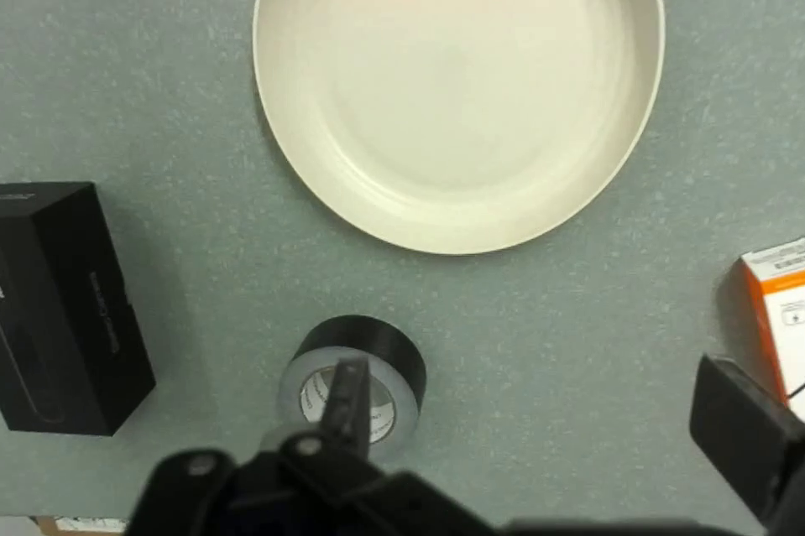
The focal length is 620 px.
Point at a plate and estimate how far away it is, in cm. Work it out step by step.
Pixel: (458, 107)
Edge pixels: (270, 127), (644, 127)
Size in the image = 644 - 270 = 374 px
Physical size ≈ 24.3 cm
Depth = focal length * physical size / size in the image = 620 * 24.3 / 374 = 40.3 cm
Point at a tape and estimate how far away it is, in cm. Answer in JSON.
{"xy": [353, 336], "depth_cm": 48.6}
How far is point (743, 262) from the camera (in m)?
0.435
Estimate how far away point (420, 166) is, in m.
0.442
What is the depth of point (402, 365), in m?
0.487
